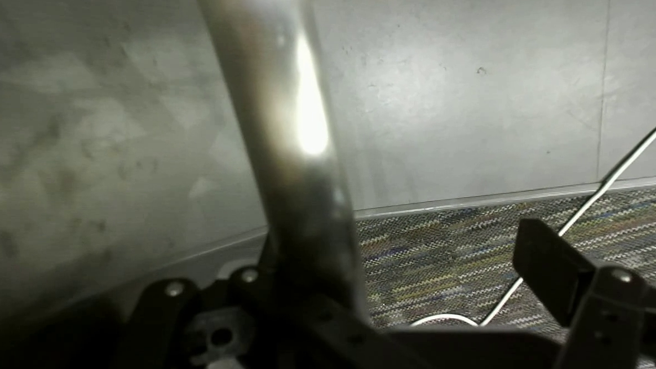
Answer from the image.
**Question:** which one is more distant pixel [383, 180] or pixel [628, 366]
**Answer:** Pixel [383, 180]

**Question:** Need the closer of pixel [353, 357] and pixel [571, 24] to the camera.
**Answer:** Pixel [353, 357]

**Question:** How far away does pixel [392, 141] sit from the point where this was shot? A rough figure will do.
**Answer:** 34 inches

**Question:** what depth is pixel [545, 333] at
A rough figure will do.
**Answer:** 41 inches

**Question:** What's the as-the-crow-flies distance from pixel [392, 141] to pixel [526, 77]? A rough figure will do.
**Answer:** 11 inches

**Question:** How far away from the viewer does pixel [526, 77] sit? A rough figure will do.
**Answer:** 31 inches

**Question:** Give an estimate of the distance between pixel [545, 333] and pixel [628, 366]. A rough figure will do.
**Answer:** 45 inches

